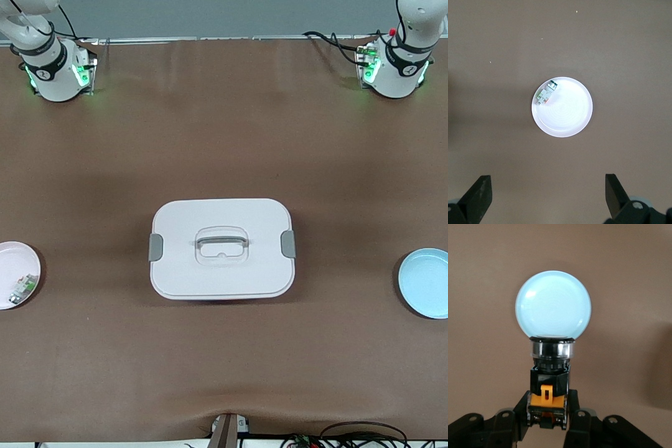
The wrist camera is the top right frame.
Prompt: Judging by the image, how wide do you think the pink plate at pixel 567,114 is? [mm] Answer in JSON.
Response: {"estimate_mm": 186}

Prompt: What is the depth value of the pink plate at pixel 567,114? [mm] Answer in JSON.
Response: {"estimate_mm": 604}

